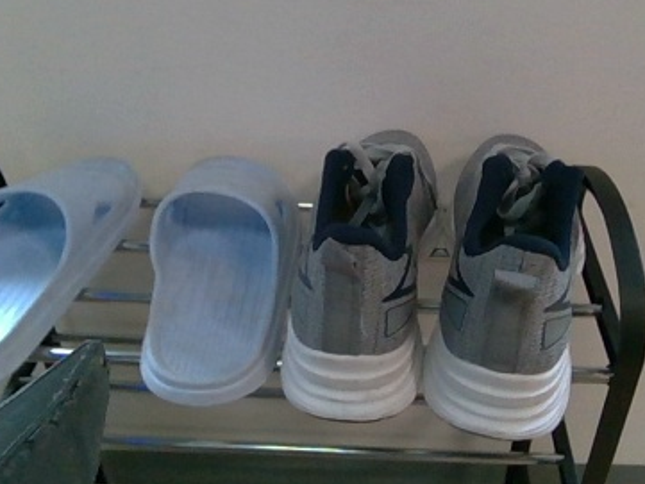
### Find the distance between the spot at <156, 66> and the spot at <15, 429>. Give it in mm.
Approximately 509 millimeters

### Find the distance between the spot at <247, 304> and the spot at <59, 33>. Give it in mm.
Approximately 267 millimeters

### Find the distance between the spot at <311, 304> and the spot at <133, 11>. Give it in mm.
Approximately 276 millimeters

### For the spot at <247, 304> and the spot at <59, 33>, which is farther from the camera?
The spot at <59, 33>

